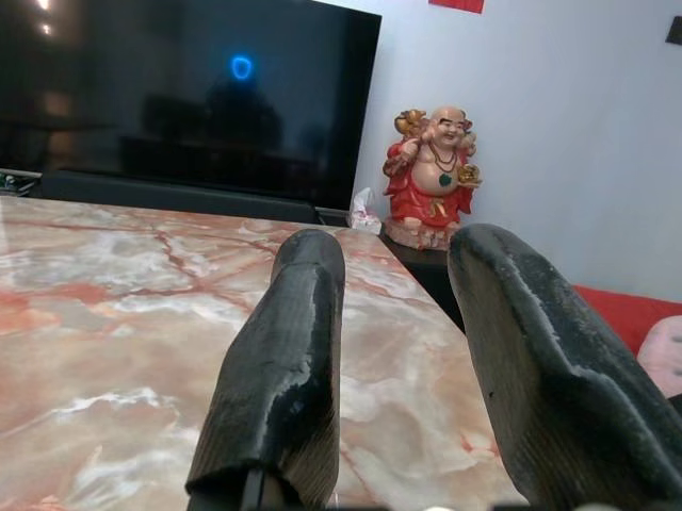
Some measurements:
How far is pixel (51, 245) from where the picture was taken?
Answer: 56.5 centimeters.
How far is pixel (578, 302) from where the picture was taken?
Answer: 6.6 centimeters.
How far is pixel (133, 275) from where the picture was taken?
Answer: 51.2 centimeters.
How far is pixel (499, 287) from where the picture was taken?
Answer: 7.2 centimeters.
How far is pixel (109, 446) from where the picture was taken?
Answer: 26.9 centimeters.
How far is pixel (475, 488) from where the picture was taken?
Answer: 28.3 centimeters.
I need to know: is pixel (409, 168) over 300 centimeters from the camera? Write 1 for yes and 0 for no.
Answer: 0
